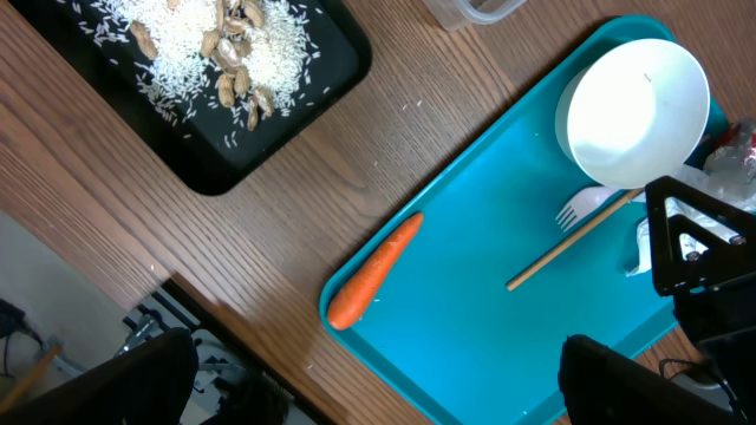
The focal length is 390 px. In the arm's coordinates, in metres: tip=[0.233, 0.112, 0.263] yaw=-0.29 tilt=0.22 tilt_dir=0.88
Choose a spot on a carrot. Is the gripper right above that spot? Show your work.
Carrot: at (352, 300)
Going straight down, the gripper lands at: (353, 176)
Error right in the image ≈ -0.002 m
Error up in the image ≈ -0.113 m
Image right, in the arm's axes = (cos(yaw), sin(yaw)) = (cos(-0.29), sin(-0.29)) = (0.958, -0.286)
Image up, in the arm's axes = (-sin(yaw), cos(yaw)) = (0.286, 0.958)
Move = error right · image right + error up · image up = -0.002 · (0.958, -0.286) + (-0.113) · (0.286, 0.958) = (-0.034, -0.108) m
New position = tip + move = (0.233, 0.112) + (-0.034, -0.108) = (0.199, 0.004) m
Distance to move = √((-0.034)² + (-0.108)²) = 0.113 m
Lined up (within 0.02 m)? 0.113 ≥ 0.02, so no
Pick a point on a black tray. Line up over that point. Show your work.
Black tray: at (208, 164)
Going straight down, the gripper lands at: (353, 176)
Error right in the image ≈ -0.129 m
Error up in the image ≈ 0.010 m
Image right, in the arm's axes = (cos(yaw), sin(yaw)) = (cos(-0.29), sin(-0.29)) = (0.958, -0.286)
Image up, in the arm's axes = (-sin(yaw), cos(yaw)) = (0.286, 0.958)
Move = error right · image right + error up · image up = -0.129 · (0.958, -0.286) + 0.010 · (0.286, 0.958) = (-0.121, 0.046) m
New position = tip + move = (0.233, 0.112) + (-0.121, 0.046) = (0.112, 0.158) m
Distance to move = √((-0.121)² + 0.046²) = 0.129 m
Already lined up (within 0.02 m)? 0.129 ≥ 0.02, so no
